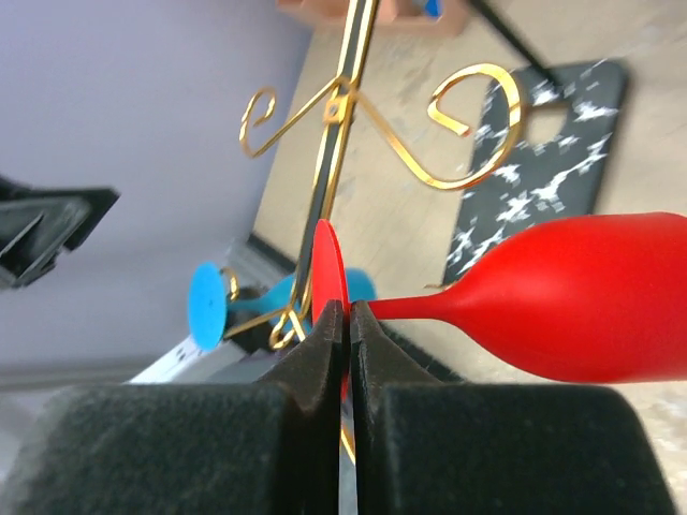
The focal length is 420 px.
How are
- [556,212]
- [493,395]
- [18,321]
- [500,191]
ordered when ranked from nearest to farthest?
[493,395]
[556,212]
[500,191]
[18,321]

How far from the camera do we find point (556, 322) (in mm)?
160

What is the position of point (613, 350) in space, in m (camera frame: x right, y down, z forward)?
(0.100, 0.033, 0.158)

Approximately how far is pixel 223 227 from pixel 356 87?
652mm

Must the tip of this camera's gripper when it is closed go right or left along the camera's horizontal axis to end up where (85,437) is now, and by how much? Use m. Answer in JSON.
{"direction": "left", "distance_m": 0.019}

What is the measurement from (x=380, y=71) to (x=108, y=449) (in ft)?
2.217

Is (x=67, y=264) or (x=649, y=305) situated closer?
(x=649, y=305)

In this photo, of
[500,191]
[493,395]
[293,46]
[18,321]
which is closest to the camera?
[493,395]

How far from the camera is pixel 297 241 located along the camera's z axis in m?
0.735

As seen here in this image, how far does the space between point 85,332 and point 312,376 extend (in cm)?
83.4

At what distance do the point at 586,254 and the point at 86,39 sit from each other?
0.720 meters

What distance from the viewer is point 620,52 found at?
40.3cm

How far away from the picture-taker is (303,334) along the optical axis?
0.868 feet

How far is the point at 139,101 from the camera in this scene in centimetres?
67.0

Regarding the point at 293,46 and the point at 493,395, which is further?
the point at 293,46

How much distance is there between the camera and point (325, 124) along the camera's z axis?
0.871 feet

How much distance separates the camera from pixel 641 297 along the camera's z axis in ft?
0.513

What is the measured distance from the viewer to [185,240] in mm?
809

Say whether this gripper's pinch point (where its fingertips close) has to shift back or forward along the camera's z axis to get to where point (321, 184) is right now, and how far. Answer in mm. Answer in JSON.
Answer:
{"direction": "forward", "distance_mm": 115}

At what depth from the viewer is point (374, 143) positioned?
62.7cm

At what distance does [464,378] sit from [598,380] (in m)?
0.334

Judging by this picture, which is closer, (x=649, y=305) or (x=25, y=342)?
(x=649, y=305)

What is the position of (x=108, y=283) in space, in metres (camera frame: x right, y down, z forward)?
(-0.435, 0.037, 0.752)

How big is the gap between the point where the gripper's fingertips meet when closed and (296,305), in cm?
13.0

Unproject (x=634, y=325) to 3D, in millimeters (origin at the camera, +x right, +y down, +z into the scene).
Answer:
(106, 23, 155)

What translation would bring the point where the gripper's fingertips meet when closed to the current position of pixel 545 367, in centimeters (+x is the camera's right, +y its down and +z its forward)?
(8.1, 2.7, 2.2)

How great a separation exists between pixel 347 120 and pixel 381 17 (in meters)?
0.452
